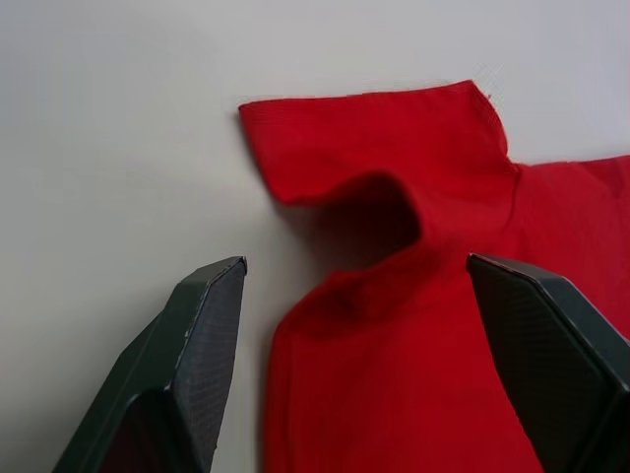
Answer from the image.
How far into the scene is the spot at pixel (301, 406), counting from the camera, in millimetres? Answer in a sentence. The spot at pixel (301, 406) has a depth from the camera of 102 mm.
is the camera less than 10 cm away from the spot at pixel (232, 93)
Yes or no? No
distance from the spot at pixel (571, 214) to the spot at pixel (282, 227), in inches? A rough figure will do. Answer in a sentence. The actual distance between the spot at pixel (571, 214) and the spot at pixel (282, 227) is close to 6 in.
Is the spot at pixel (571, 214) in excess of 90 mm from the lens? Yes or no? Yes
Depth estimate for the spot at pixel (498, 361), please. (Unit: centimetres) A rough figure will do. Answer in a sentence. Along the camera's viewing axis, the spot at pixel (498, 361) is 8 cm out.
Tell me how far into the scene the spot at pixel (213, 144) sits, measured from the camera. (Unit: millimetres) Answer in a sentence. From the viewpoint of this photo, the spot at pixel (213, 144) is 123 mm away.
